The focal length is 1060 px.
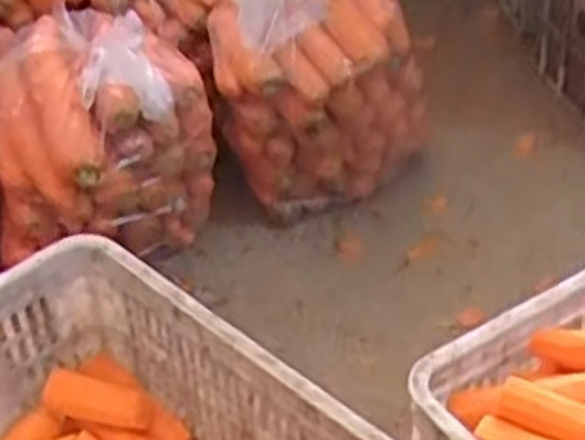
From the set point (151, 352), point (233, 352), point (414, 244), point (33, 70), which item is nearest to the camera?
point (233, 352)

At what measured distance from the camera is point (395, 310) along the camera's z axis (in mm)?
1306

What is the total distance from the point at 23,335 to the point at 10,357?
25 millimetres

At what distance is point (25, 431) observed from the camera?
1024 mm

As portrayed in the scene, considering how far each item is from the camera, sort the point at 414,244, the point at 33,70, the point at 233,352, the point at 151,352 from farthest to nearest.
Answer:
the point at 414,244 > the point at 33,70 > the point at 151,352 > the point at 233,352

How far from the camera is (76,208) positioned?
128.2cm

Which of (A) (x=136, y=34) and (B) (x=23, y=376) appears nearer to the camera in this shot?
(B) (x=23, y=376)

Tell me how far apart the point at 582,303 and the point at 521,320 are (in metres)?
0.067

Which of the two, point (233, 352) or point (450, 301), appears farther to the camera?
point (450, 301)

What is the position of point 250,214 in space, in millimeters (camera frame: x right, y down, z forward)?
(-59, -8, 1484)

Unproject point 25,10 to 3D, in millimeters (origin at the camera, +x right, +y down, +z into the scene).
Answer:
(-387, -303, 1551)

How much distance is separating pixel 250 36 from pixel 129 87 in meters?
0.196

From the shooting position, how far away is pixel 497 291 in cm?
139.5

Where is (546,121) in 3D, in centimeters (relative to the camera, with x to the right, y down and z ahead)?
(45.0, -17.4, 188.1)

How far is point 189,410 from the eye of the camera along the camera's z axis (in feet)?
3.315

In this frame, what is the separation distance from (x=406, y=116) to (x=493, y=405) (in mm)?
715

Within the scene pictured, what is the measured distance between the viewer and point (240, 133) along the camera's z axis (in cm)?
145.0

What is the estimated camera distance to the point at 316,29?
1.405 meters

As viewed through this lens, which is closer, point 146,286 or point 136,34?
point 146,286

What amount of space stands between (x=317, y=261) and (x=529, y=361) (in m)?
0.506

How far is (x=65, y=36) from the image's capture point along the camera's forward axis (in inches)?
52.64

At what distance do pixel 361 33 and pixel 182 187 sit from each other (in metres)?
0.317

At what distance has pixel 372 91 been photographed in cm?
140.3
